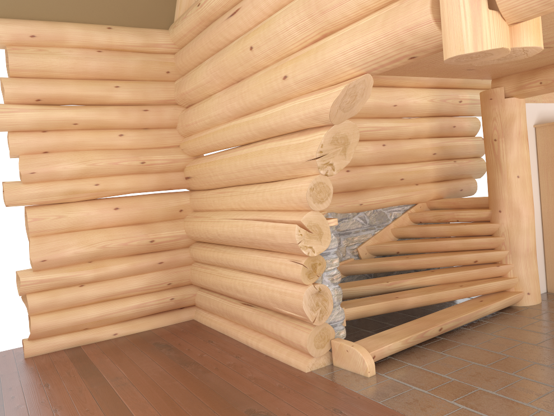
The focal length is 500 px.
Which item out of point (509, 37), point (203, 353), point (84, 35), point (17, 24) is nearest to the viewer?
point (509, 37)

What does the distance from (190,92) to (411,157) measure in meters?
3.40

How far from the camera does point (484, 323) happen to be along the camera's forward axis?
19.7ft

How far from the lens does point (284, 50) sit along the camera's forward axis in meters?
4.97

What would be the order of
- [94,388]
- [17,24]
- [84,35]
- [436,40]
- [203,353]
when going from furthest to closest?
[84,35] → [17,24] → [203,353] → [94,388] → [436,40]

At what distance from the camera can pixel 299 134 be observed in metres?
5.01

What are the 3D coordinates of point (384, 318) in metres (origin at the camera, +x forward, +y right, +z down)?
(6.64, 1.44, 1.48)

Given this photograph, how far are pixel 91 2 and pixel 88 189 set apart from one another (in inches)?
99.7

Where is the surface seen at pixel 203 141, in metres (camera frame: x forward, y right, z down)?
(6.84, -1.02, -0.91)

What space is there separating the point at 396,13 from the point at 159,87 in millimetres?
4604

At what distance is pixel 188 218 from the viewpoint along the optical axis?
24.6 ft

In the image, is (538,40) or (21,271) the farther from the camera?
(21,271)

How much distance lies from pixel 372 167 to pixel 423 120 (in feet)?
4.23

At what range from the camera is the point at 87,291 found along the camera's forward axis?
6.87 meters

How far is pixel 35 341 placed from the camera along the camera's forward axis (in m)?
6.59

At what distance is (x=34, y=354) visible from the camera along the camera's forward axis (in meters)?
6.54

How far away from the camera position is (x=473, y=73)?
239 inches

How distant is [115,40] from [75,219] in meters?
2.56

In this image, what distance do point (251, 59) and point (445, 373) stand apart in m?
3.77

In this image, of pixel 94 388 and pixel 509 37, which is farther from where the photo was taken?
pixel 94 388

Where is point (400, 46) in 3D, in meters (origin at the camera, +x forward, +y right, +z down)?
(3.60, 0.90, -1.17)

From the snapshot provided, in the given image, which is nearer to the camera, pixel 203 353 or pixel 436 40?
pixel 436 40

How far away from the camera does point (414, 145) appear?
295 inches
